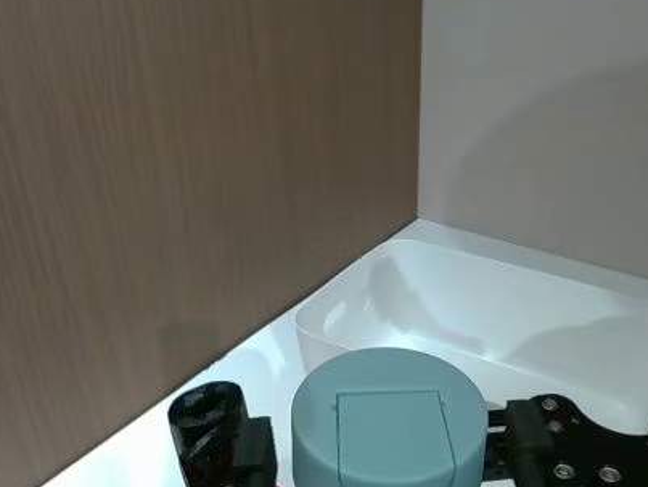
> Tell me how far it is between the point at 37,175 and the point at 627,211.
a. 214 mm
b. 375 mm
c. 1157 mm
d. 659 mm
d
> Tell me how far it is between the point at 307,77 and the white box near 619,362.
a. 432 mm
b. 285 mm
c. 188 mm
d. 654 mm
a
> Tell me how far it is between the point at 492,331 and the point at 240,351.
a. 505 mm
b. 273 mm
b
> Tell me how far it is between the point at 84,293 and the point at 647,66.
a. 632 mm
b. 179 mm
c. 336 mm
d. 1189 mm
a
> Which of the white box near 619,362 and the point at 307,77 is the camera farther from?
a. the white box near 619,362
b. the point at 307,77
b
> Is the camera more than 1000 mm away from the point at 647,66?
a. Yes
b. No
b
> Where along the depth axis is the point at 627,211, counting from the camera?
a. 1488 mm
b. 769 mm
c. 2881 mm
b
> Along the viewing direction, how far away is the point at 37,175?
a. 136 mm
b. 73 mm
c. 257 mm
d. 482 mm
d
